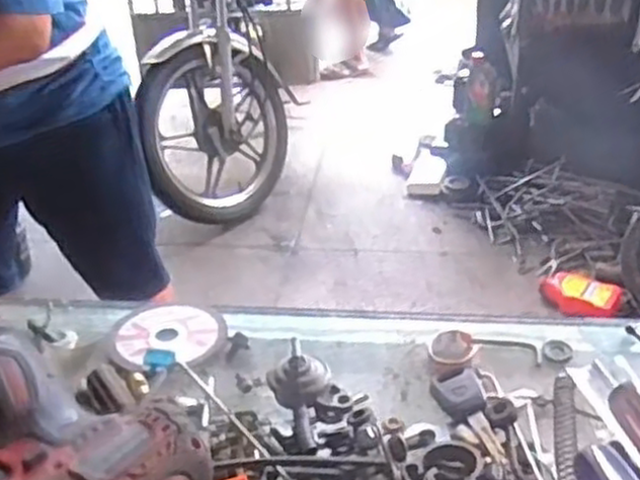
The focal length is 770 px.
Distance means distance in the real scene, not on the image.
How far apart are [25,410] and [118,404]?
71mm

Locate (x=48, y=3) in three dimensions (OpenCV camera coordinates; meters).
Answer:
(-0.410, -0.357, 1.168)

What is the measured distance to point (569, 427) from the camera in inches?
16.83

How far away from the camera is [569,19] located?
255.0cm

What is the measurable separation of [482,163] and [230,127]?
34.09 inches

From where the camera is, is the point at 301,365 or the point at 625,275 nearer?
the point at 301,365

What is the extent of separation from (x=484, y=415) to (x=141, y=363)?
0.706 feet

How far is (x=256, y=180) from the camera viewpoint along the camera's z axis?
8.787 feet

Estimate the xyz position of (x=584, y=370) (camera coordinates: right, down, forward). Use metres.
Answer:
(0.162, 0.079, 0.463)

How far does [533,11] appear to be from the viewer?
2.582m

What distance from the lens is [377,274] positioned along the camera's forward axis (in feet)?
7.555

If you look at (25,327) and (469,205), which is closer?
(25,327)

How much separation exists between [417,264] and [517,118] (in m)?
0.740

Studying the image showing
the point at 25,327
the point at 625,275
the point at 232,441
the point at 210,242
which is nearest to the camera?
the point at 232,441

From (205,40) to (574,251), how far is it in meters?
1.352

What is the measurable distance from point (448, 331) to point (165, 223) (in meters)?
2.028

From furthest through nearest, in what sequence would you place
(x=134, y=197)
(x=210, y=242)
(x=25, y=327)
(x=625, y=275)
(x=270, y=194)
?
(x=270, y=194), (x=210, y=242), (x=625, y=275), (x=134, y=197), (x=25, y=327)

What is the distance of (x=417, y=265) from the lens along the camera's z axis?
7.728 ft

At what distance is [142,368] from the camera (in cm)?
48.7

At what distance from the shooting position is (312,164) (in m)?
2.937

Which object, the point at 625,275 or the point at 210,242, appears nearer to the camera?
the point at 625,275

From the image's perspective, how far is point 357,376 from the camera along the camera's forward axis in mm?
480

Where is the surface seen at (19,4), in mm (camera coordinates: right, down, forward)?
(-438, -345, 1134)
